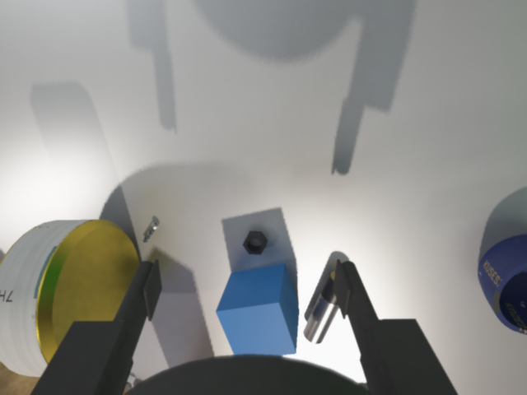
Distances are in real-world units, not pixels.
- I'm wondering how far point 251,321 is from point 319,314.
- 47 millimeters
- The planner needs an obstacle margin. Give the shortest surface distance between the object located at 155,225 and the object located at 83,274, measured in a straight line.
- 6 millimeters
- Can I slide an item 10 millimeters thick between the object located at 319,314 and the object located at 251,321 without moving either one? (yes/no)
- No
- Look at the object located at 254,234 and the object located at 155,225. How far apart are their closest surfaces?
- 55 millimeters
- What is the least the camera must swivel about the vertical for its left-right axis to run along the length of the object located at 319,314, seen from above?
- 74°
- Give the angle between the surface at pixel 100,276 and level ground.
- 90°
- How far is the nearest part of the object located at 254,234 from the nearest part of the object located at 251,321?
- 13 millimeters
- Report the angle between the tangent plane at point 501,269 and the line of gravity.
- 2°
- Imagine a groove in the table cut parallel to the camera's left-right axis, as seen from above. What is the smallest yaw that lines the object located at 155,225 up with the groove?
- 54°
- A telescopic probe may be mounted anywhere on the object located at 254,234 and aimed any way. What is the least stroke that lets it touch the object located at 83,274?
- 73 millimeters
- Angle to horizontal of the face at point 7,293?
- 37°
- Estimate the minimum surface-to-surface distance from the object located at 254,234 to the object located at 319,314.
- 42 millimeters
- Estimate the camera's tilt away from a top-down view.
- 24°
